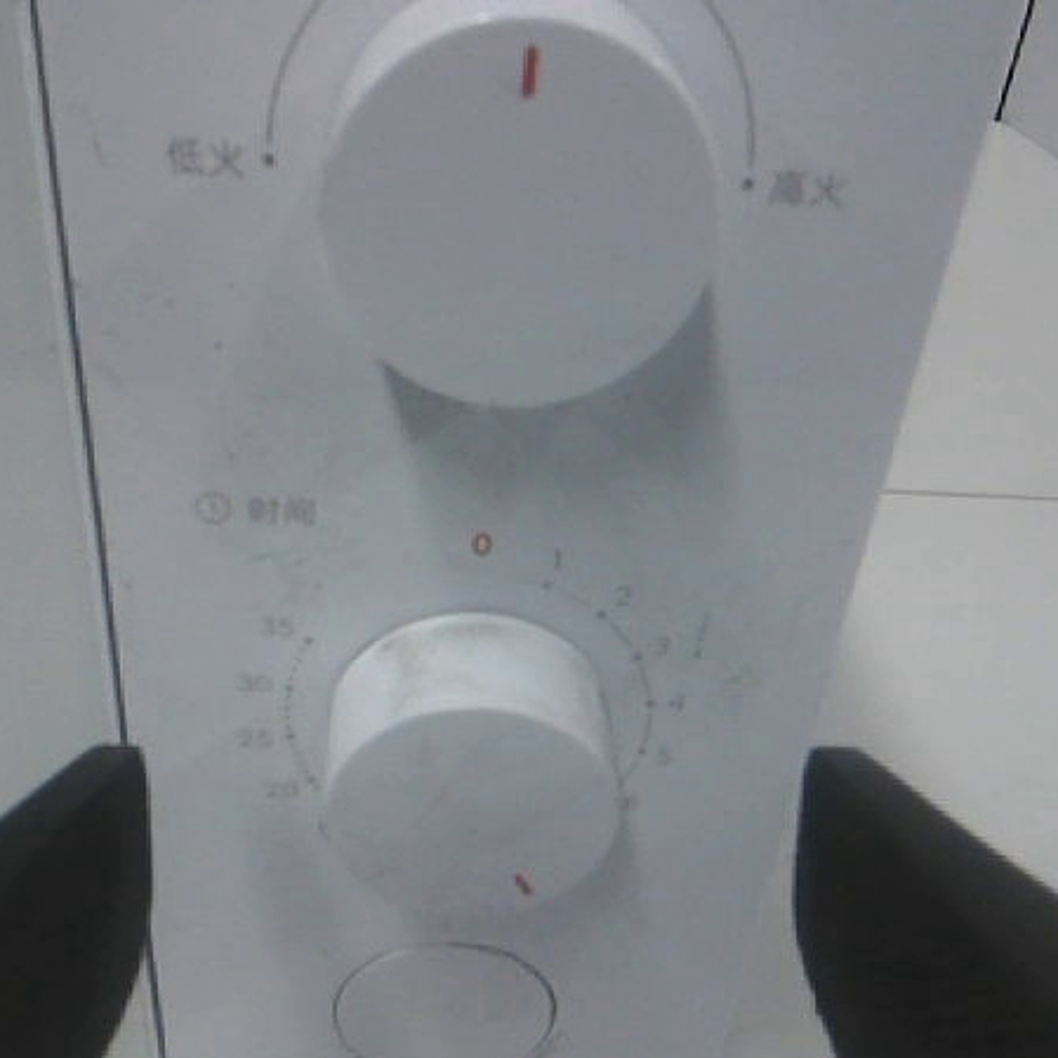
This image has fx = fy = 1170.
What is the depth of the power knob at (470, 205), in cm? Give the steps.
Actual span ≈ 3.5 cm
Opposite edges: (319, 205), (712, 205)
Span in pixels = 712 − 319 = 393 px
Depth = focal length × actual span ÷ span in pixels = 1170 × 3.5 ÷ 393 = 10.4 cm
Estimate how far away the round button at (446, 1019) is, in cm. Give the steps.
Actual span ≈ 3.5 cm
Opposite edges: (335, 1019), (554, 1019)
Span in pixels = 554 − 335 = 219 px
Depth = focal length × actual span ÷ span in pixels = 1170 × 3.5 ÷ 219 = 18.7 cm
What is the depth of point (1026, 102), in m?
0.899
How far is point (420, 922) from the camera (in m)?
0.179
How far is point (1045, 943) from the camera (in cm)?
8.3
